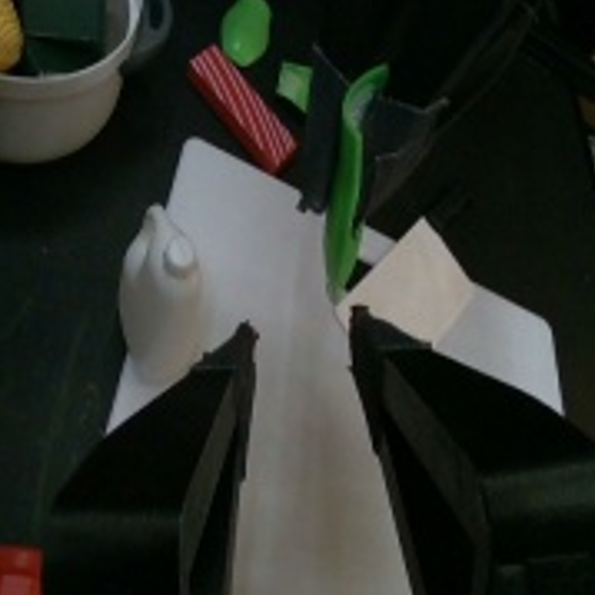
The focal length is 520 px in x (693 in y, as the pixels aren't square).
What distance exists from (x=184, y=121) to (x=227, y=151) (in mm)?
27

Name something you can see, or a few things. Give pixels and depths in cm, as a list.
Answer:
- white bottle [164, 290]: 18.5 cm

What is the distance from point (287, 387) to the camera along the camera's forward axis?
25.6 cm

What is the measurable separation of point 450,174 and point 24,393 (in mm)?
281

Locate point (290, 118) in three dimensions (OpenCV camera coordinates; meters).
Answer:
(-0.004, -0.084, 0.319)

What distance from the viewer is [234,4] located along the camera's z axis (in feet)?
1.095

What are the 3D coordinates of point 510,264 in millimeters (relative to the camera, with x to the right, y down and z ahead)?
(145, -17, 355)

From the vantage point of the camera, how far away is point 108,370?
225 mm

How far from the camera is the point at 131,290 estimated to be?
199mm

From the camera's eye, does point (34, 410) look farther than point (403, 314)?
No

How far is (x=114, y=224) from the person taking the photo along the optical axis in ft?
0.817

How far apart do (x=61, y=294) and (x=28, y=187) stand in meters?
0.044

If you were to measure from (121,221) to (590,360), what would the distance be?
1.009 ft

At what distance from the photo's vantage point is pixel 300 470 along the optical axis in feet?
0.802

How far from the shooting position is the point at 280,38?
1.120 ft

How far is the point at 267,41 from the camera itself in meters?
0.333

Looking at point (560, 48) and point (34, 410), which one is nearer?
point (34, 410)
